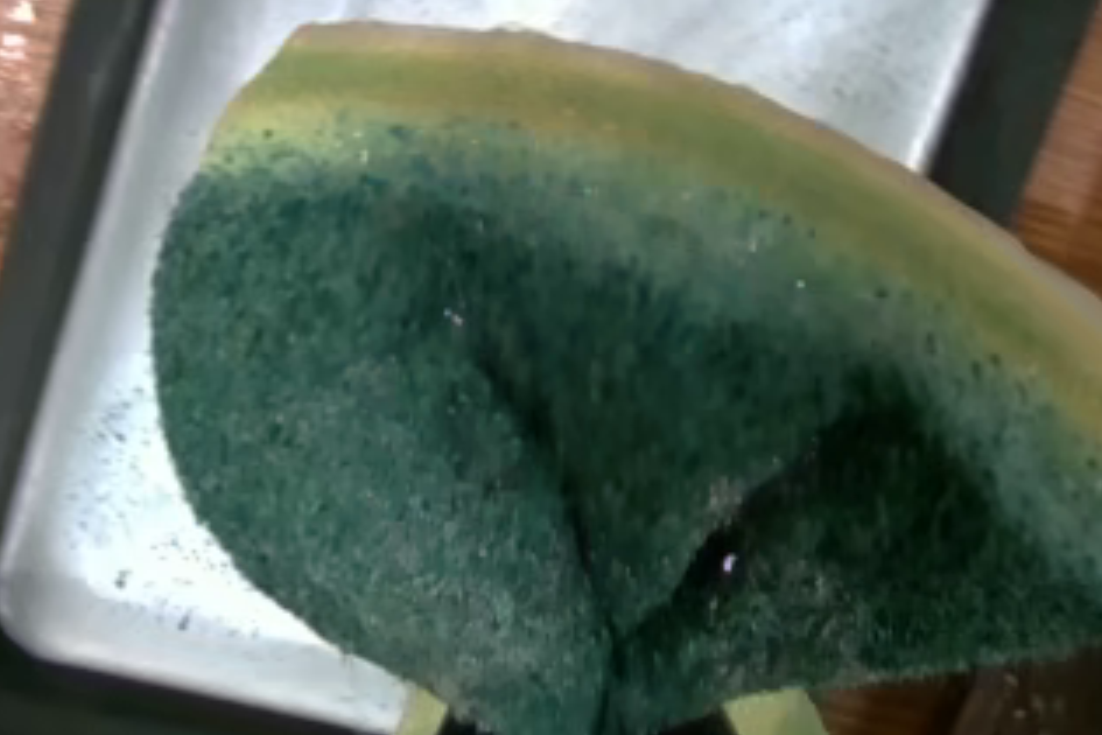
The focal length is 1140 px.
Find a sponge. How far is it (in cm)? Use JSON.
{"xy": [666, 432], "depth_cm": 7.2}
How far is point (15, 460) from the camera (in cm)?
24.7
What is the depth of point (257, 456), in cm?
7.4
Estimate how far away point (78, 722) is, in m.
0.260
